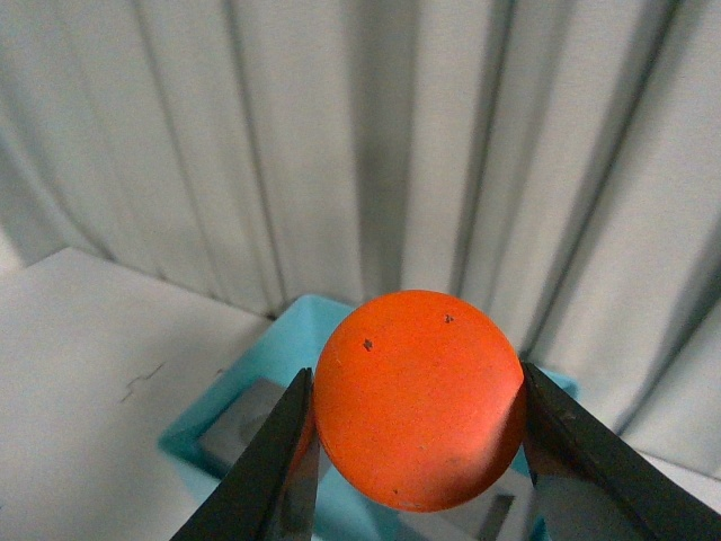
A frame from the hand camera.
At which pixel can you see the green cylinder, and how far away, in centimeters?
no green cylinder in this image
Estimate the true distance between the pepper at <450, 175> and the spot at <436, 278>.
not found
Please tell me the depth of the spot at <77, 52> as seen from the camera.
around 48.4 centimeters
Find the orange cylinder. Give the pixel, then the depth in centimeters.
<419, 400>, 8.7 centimeters
